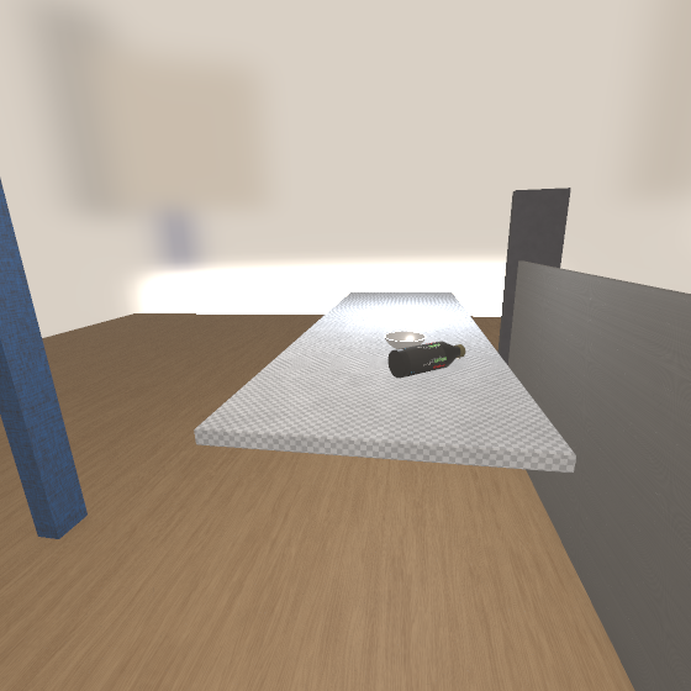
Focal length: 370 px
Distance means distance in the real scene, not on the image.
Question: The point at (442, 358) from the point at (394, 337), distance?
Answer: Roughly 25.4 cm.

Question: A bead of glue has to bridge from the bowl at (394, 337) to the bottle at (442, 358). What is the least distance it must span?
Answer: Roughly 8.8 cm.

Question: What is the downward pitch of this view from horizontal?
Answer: Roughly 16 deg.

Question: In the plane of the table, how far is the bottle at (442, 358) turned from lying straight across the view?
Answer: Roughly 28 deg.

